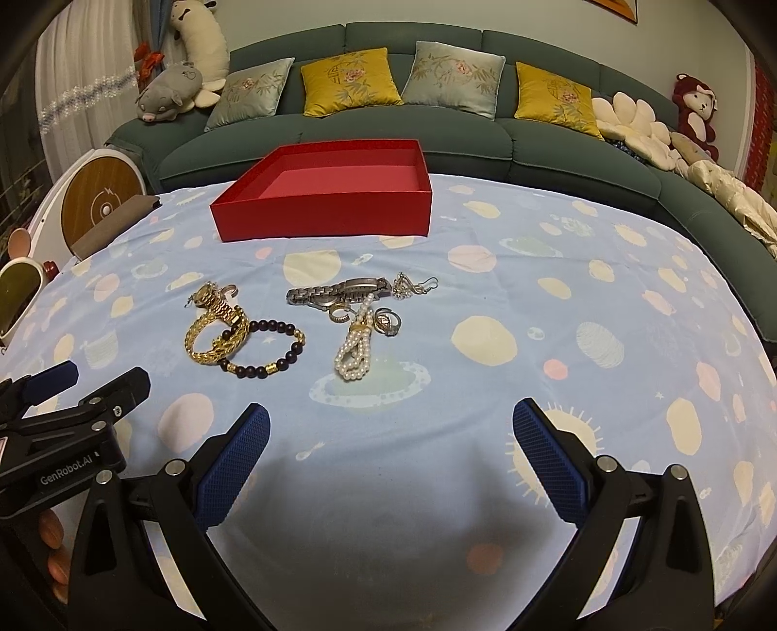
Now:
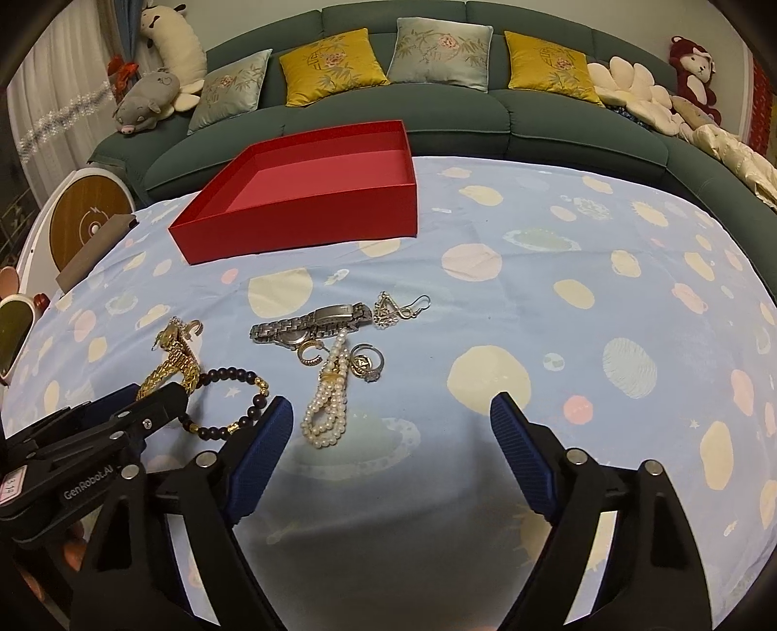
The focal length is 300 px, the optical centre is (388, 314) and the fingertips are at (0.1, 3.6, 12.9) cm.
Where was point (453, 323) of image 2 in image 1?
[456, 299]
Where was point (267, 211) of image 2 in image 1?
[300, 201]
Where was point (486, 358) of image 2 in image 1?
[482, 325]
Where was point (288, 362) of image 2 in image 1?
[320, 319]
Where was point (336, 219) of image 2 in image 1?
[360, 215]
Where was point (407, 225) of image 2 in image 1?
[420, 226]
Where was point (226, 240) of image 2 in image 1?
[261, 222]
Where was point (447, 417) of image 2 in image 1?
[451, 363]
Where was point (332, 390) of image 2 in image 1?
[360, 337]
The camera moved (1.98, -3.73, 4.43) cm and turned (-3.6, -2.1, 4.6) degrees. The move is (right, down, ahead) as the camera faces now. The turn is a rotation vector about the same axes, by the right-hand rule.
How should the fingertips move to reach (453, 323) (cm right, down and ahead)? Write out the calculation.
In image 1: (456, 299)
Lens distortion: small
With the camera's turn undone = (456, 299) rotated by (3.6, 2.1, -4.6) degrees = (466, 274)
Shift in y = 274 - 323 = -49 px
Pixels from centre = 274 - 314 = -40 px
Depth = (focal length * move down - pixels from centre * move ahead) / shift = (300 * (-3.73) - (-40) * 4.43) / (-49) = (-1119 - (-177.2)) / (-49) = -941.8 / (-49) = 19.2 cm
Right of the camera = (x - centre x) * depth / focal length = (453 - 388) * 19.2 / 300 = 4.2 cm
Down from the camera = (y - centre y) * depth / focal length = (323 - 314) * 19.2 / 300 = 0.6 cm
Offset = (right, down, depth) - fingertips = (4.2, 0.6, 19.2) - (0.1, 3.6, 12.9) = (4.1, -3.0, 6.3) cm
Between the fingers? no
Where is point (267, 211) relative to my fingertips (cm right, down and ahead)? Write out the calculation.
In image 1: (300, 201)
Lens distortion: too large to triangulate
Depth: about 22.5 cm
Right of the camera: about -10.1 cm
Down from the camera: about -8.6 cm
Offset = (right, down, depth) - fingertips = (-10.1, -8.6, 22.5) - (0.1, 3.6, 12.9) = (-10.2, -12.2, 9.6) cm
Between the fingers? no
